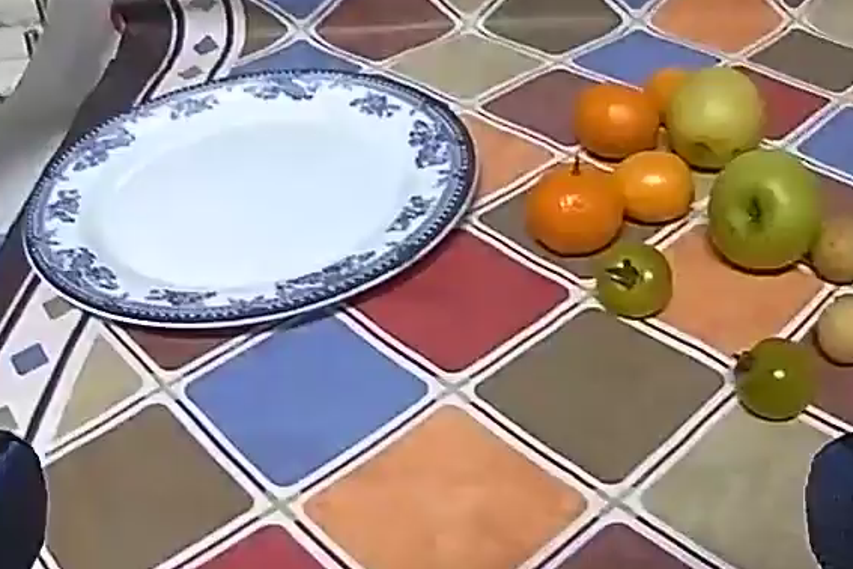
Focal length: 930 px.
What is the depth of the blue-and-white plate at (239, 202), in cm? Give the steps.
Real span ≈ 21.5 cm
Edge pixels: (33, 264), (466, 136)
Span in pixels = √((466 − 33)² + (264 − 136)²) = 452 px
Depth = focal length × real span ÷ span in pixels = 930 × 21.5 ÷ 452 = 44.2 cm
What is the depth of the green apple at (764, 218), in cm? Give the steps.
Real span ≈ 5.0 cm
Edge pixels: (764, 149), (764, 271)
Span in pixels = 271 − 149 = 122 px
Depth = focal length × real span ÷ span in pixels = 930 × 5.0 ÷ 122 = 38.1 cm
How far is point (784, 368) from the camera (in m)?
0.30
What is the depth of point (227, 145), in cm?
48.4
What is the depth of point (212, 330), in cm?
36.5
